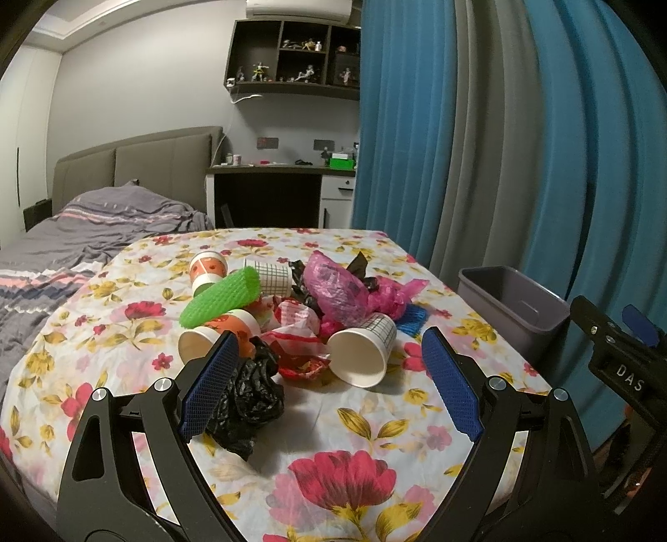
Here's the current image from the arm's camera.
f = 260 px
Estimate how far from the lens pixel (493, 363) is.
Around 0.29 meters.
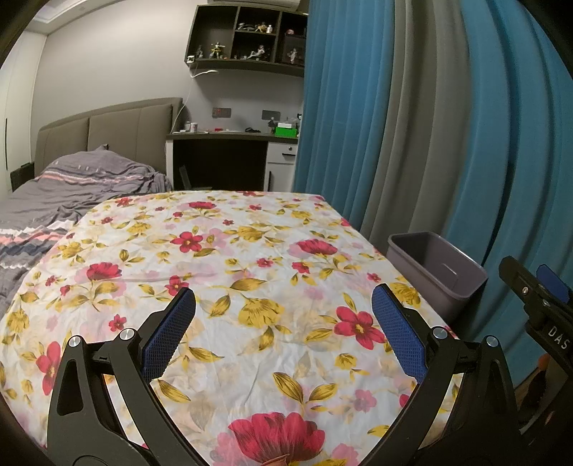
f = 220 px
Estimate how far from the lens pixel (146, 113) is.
Around 1.35 meters.
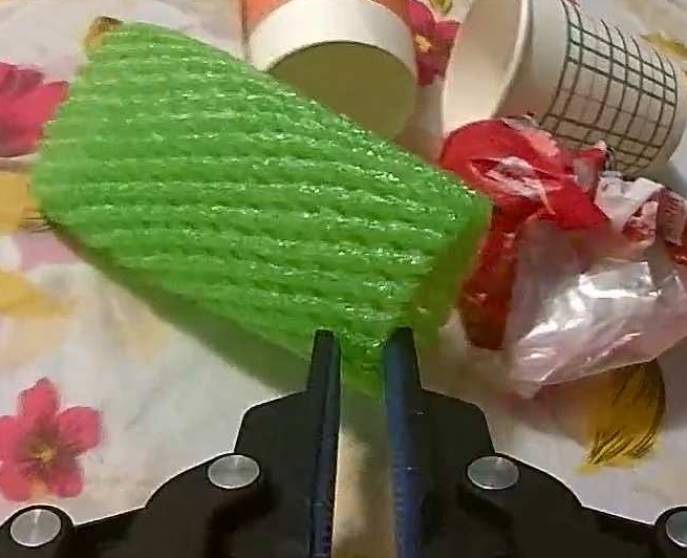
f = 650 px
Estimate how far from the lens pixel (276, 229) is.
Around 0.14 meters.
